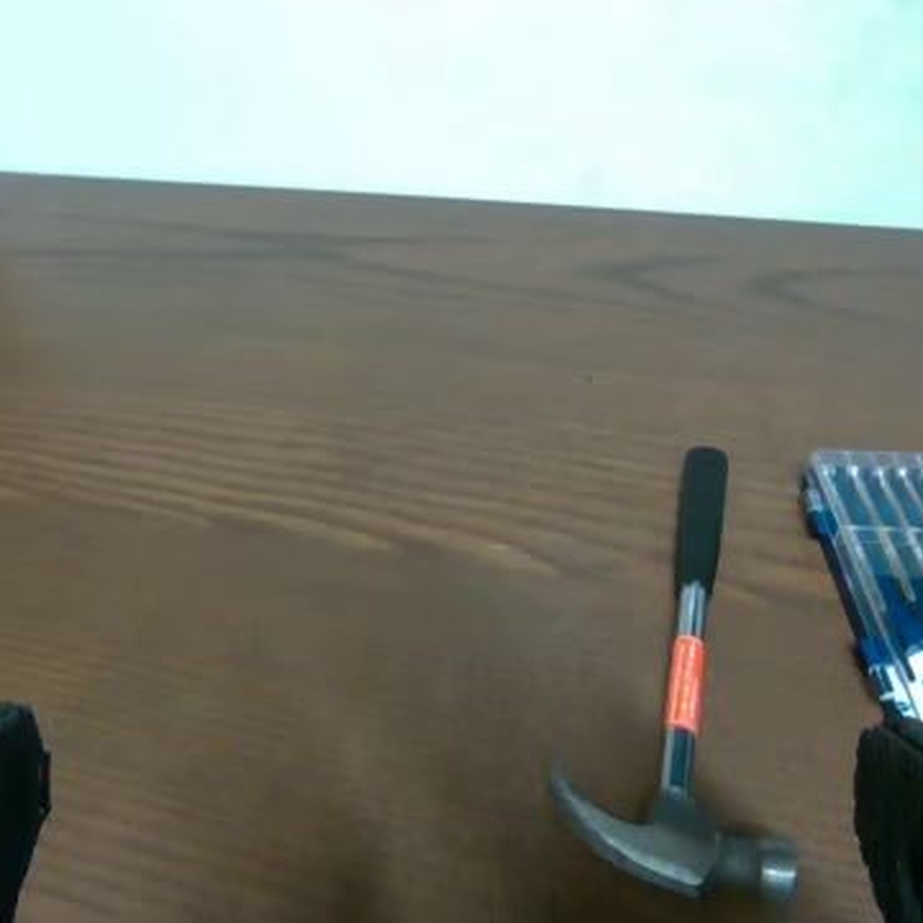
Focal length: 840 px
Query: Going by the picture from the wrist, should the gripper shift up or shift down to point at the hammer?
Result: down
Query: How far away from the viewer does the hammer sit? In metres, please. Roughly is fine. Digits only.
Result: 0.21
Query: How big is the sideways gap from the hand to the hammer, and which way? In metres, please. Roughly is fine. Digits only. Positive means left.
Result: -0.06
